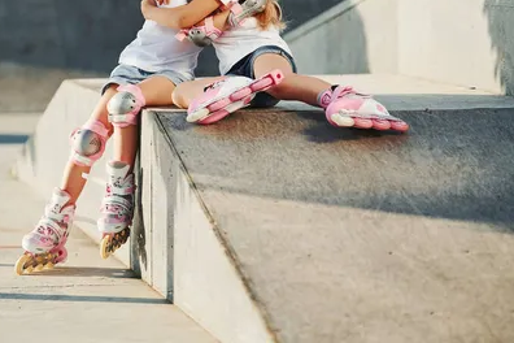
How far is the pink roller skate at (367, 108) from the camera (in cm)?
586.7
